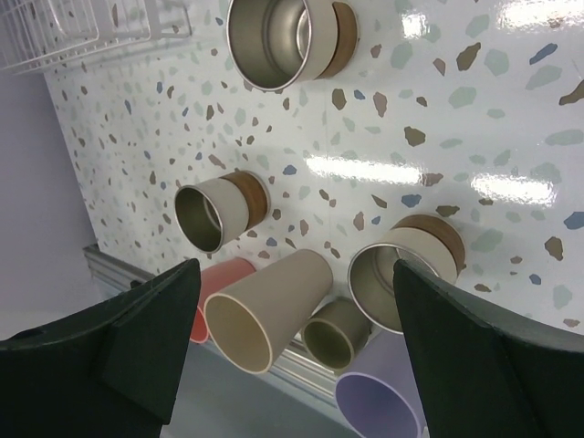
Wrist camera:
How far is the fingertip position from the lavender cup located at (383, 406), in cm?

24.9 centimeters

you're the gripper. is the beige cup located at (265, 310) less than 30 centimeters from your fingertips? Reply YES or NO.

YES

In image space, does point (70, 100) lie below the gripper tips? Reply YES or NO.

NO

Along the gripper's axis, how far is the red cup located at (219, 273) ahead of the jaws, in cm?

15.9 centimeters

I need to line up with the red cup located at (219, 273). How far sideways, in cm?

left by 9.9 centimeters

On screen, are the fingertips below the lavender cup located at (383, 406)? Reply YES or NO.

NO

